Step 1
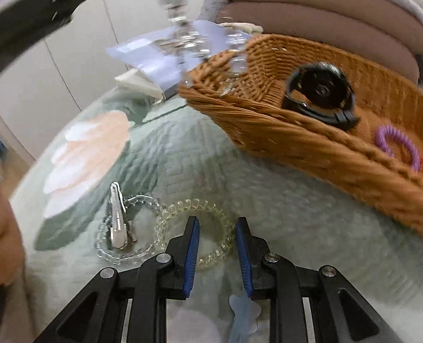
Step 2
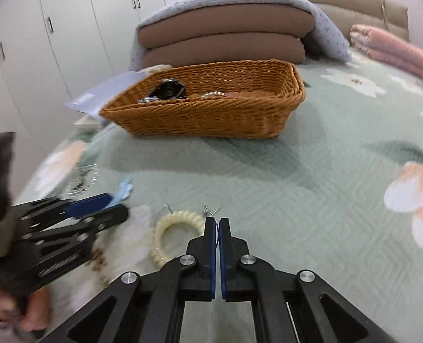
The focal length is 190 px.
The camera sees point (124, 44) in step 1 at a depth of 0.257 meters.
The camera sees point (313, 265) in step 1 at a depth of 0.093 meters.
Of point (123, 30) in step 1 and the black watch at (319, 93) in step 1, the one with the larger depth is point (123, 30) in step 1.
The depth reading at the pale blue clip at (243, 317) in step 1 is 0.083 meters.
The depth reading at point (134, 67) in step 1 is 0.221 meters.
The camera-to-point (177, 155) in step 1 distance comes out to 0.163 meters.
